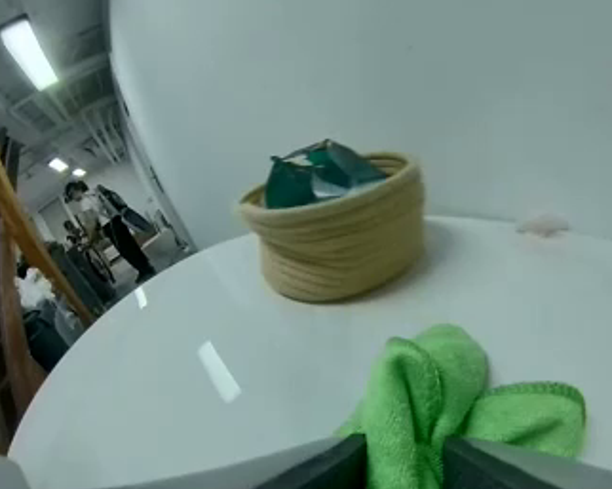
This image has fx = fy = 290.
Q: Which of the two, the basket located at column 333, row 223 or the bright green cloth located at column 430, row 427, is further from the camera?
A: My answer is the basket.
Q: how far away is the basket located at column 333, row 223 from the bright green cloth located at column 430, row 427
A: Somewhere around 141 millimeters.
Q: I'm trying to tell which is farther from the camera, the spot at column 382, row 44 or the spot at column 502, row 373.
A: the spot at column 382, row 44
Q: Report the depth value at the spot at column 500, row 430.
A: 80 millimeters from the camera.
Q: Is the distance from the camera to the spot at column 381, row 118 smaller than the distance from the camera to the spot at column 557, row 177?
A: No
